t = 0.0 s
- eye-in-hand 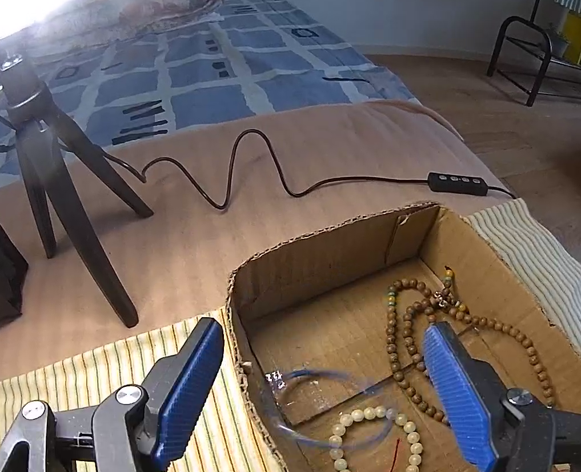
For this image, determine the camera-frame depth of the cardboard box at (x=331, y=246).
0.226 m

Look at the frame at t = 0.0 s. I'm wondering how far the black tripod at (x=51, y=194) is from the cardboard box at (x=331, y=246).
0.190 m

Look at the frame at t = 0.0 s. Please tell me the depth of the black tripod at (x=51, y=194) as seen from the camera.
0.192 m

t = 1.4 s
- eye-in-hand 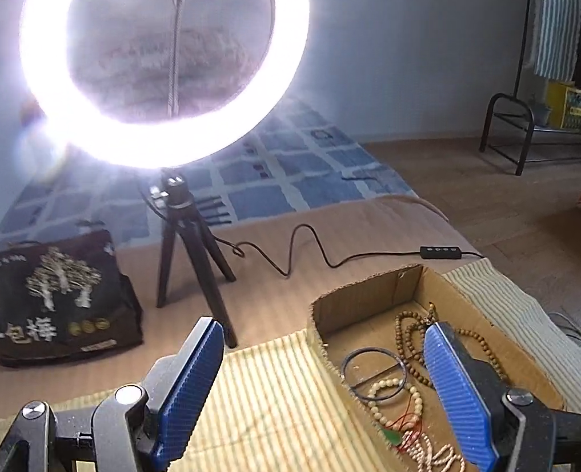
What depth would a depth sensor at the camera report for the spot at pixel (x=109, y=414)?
0.067 m

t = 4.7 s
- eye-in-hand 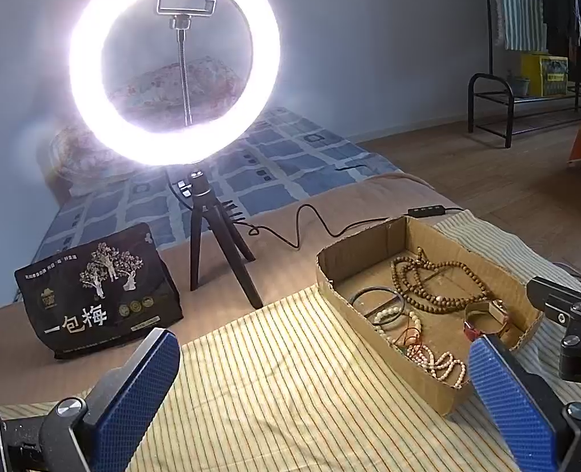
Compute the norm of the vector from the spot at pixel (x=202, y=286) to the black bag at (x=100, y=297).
0.173 m

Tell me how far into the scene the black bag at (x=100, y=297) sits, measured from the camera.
0.442 m

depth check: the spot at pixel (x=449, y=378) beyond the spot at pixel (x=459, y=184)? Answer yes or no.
no

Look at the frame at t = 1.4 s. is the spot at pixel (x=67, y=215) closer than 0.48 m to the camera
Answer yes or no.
no

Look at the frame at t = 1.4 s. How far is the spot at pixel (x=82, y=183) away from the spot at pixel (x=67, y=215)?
0.164 m

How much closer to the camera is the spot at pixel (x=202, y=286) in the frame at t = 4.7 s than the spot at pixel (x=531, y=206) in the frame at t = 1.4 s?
0.748 m

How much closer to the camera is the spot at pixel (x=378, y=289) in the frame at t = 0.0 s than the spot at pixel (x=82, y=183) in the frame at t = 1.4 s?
0.555 m

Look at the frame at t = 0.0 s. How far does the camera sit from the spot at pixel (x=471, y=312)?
0.236 m

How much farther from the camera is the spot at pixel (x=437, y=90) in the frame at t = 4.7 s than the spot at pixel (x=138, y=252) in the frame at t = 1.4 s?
1.398 m

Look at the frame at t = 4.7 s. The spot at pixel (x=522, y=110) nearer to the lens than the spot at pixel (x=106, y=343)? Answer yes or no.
no

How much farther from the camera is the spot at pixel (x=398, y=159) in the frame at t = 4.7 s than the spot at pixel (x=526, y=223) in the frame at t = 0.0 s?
1.381 m

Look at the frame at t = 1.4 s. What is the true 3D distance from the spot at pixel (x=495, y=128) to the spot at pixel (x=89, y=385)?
2.370 m

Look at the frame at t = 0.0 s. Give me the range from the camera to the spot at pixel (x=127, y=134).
0.439 m

